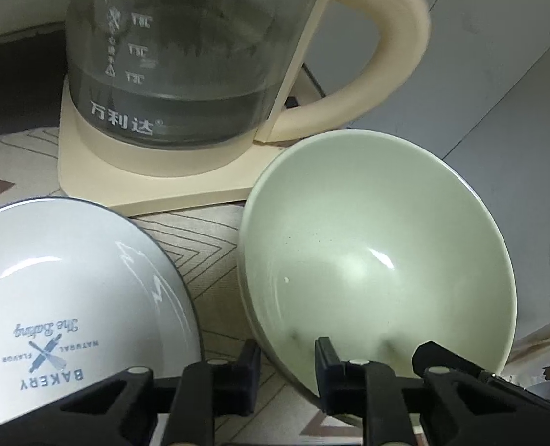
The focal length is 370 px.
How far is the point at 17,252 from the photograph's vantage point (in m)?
0.17

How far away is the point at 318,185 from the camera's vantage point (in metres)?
0.18

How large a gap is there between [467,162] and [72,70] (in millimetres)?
832

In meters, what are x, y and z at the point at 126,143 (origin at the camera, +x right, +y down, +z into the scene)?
(-0.083, -0.046, 0.189)

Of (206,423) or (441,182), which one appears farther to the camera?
(441,182)

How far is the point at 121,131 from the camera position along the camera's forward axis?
0.595 feet

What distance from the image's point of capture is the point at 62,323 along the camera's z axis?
17.3 cm

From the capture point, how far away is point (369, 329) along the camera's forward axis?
186mm

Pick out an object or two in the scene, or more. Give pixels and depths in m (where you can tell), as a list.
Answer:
- glass kettle (196, 56)
- green bowl (372, 256): 0.202 m

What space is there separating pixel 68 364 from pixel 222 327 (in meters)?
0.09

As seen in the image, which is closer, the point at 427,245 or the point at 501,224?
the point at 427,245

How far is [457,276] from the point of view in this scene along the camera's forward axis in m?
0.18

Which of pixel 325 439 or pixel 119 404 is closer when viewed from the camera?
pixel 119 404

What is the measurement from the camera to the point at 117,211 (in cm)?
20.4

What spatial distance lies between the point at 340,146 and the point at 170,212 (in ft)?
0.39

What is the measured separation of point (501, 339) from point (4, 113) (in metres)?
0.37

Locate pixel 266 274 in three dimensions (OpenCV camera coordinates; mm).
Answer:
(-4, 24, 171)

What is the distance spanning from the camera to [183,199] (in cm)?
22.0
